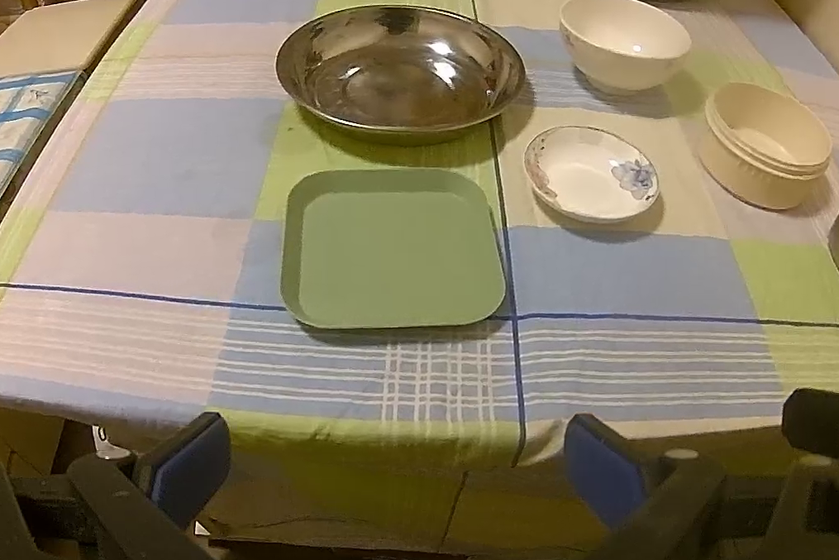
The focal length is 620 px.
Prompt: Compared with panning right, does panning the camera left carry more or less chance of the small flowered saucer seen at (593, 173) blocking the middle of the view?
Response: less

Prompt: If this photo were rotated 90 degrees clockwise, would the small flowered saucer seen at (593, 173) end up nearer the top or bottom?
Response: bottom

